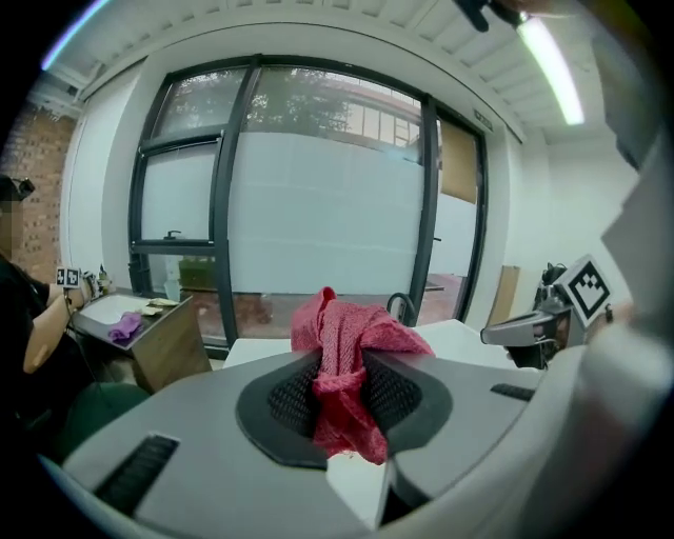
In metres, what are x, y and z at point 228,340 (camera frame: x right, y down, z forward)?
(-0.918, 0.612, 1.073)

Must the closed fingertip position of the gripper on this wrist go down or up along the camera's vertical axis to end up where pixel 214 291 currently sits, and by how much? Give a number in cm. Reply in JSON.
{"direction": "down", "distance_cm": 13.8}

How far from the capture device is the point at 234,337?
42.79 inches

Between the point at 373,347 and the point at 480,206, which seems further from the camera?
the point at 480,206

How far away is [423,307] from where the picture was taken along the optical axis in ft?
4.945

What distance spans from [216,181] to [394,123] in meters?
1.485

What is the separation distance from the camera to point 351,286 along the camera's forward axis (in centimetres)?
127.4

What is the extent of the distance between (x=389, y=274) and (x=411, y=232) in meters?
0.417

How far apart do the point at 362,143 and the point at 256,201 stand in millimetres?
920

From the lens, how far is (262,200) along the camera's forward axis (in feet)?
3.273

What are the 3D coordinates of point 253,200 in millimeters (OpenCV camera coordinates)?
(-605, -462, 982)

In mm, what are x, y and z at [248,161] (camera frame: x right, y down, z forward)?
(-651, -745, 911)

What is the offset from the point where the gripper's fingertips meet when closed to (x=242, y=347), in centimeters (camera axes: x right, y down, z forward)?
(-46.4, 33.2, 51.8)

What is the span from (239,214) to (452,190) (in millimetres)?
1889

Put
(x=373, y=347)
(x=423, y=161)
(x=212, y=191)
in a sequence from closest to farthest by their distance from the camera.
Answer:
(x=373, y=347)
(x=212, y=191)
(x=423, y=161)

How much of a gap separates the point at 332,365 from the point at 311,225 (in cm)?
109.8

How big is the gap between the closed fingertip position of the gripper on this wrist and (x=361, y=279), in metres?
1.185

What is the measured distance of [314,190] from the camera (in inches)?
41.67

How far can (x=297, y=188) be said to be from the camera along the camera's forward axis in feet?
3.388

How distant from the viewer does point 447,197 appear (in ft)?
4.226

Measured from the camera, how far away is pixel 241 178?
3.046ft

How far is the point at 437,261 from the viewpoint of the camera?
1.398 meters

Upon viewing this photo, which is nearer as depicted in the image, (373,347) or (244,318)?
(373,347)

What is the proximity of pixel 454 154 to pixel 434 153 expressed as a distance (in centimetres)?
37.0

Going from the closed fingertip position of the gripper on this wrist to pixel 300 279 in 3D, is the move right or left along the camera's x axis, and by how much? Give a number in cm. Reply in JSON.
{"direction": "left", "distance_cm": 30.3}

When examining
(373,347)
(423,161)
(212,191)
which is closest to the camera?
(373,347)
